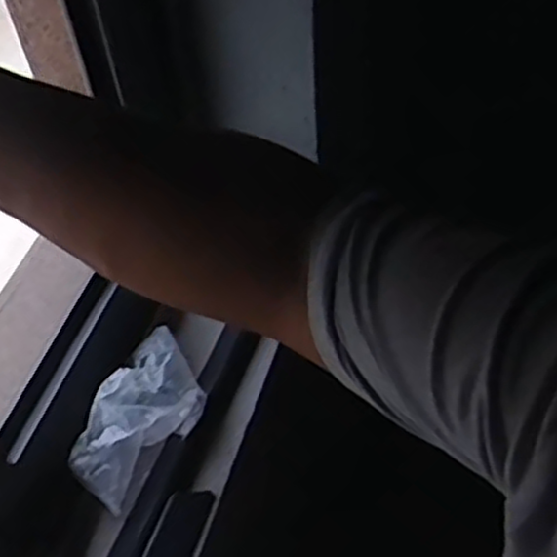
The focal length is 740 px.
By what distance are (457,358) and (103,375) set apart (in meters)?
0.58

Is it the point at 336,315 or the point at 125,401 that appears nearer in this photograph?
the point at 336,315

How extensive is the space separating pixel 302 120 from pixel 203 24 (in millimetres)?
144

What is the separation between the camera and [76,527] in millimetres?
745

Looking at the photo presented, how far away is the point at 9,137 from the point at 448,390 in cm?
25.9

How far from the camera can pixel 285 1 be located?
0.69 metres

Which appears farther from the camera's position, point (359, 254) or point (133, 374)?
point (133, 374)

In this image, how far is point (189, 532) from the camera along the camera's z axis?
780 mm

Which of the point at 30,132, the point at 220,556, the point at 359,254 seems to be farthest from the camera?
the point at 220,556

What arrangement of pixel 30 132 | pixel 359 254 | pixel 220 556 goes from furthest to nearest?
pixel 220 556
pixel 30 132
pixel 359 254

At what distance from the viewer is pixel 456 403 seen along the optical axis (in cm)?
30.1

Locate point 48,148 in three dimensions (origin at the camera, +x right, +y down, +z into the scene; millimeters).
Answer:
(-124, -70, 394)

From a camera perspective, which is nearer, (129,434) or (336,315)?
(336,315)

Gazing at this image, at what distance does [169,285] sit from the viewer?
40.5 centimetres

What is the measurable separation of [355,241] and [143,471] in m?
0.53

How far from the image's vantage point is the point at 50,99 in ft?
1.28

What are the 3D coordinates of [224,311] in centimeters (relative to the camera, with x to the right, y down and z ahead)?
(-2.9, 1.8, 40.7)

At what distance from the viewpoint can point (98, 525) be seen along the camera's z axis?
2.481ft

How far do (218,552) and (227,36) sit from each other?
518 mm

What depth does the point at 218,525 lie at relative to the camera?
0.75 meters

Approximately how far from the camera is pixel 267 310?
405mm

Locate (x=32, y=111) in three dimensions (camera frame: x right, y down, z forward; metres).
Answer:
(-0.131, -0.089, 0.390)

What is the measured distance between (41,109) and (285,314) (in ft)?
0.56
